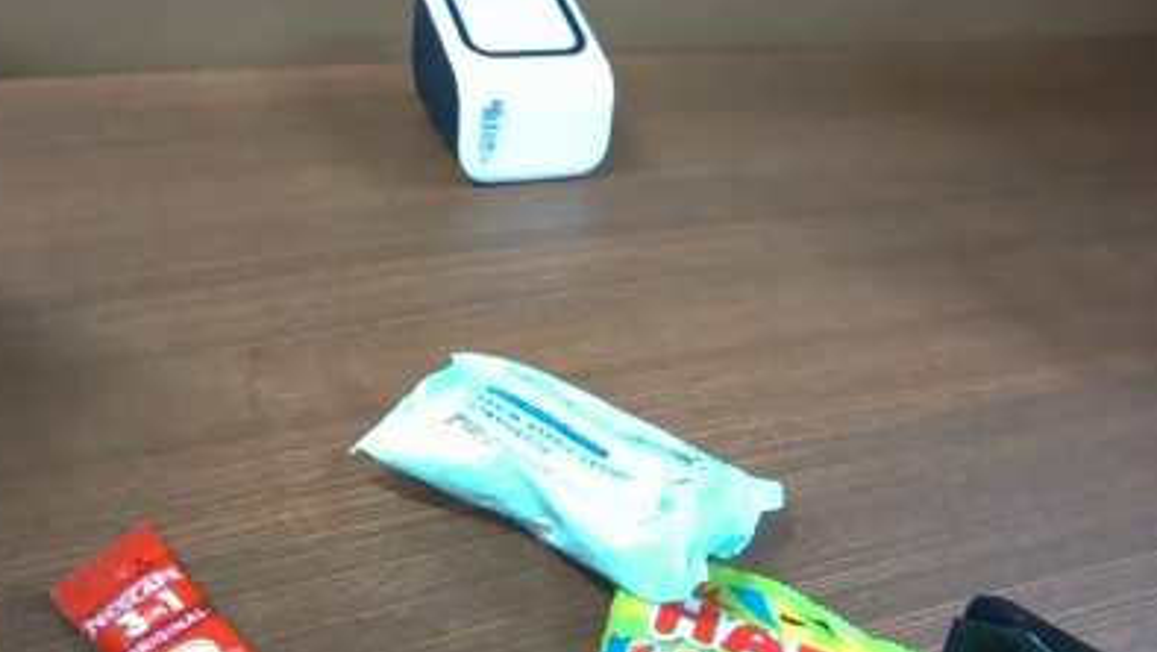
1. Need the light blue packet located at (509,439)'s length. Measure in mm.
122 mm
2. depth from camera for the light blue packet located at (509,439)
Measure in mm.
322 mm
